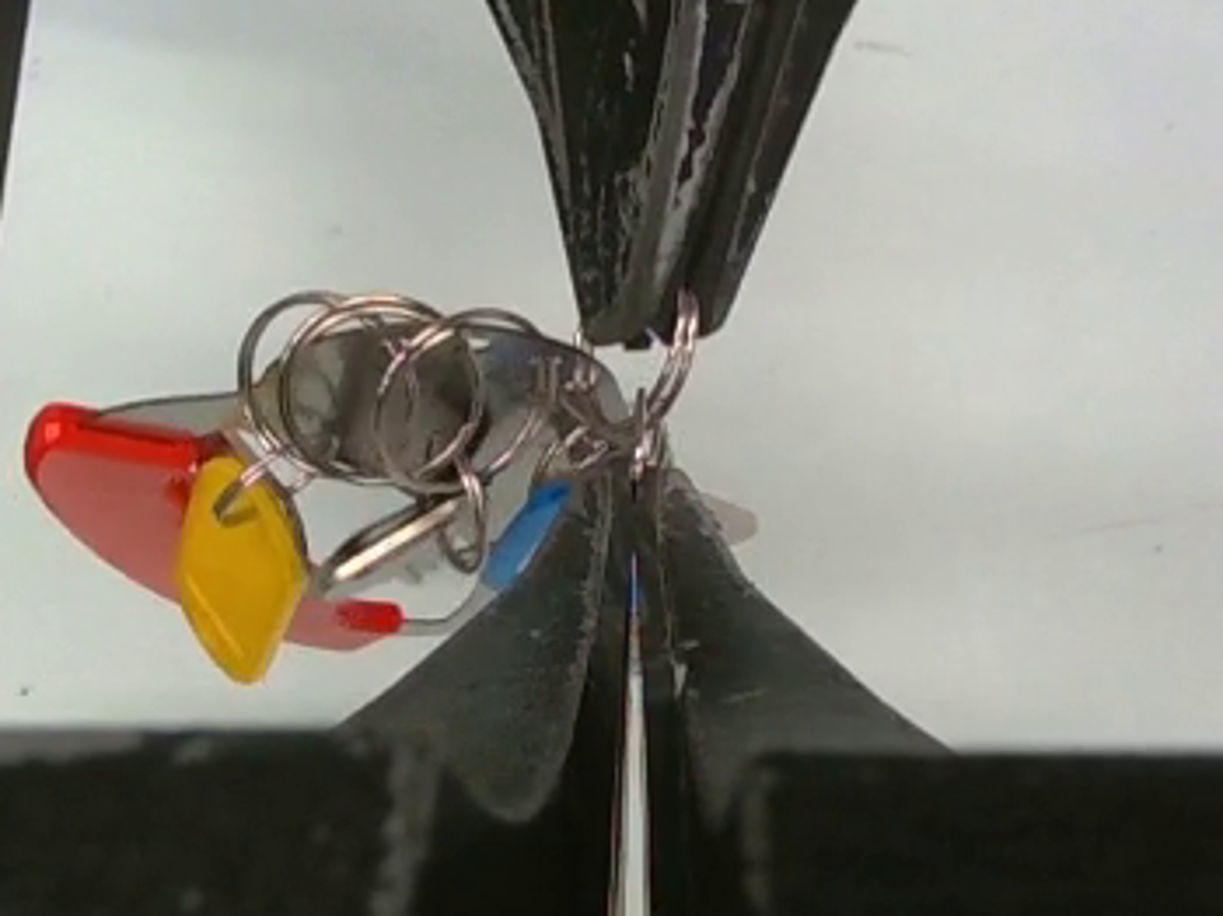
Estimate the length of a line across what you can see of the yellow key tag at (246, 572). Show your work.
Real size ≈ 1.8 cm
Endpoints: (180, 559), (303, 584)
Size in the image = √((303 − 180)² + (584 − 559)²) = 126 px
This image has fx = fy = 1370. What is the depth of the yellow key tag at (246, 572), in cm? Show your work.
Distance = focal length × real size / size in the image = 1370 × 1.8 / 126 = 19.6 cm
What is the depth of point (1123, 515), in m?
0.50
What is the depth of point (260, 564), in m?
0.19
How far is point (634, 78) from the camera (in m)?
0.15
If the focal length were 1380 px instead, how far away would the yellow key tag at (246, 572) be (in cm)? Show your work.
Distance = focal length × real size / size in the image = 1380 × 1.8 / 126 = 19.7 cm
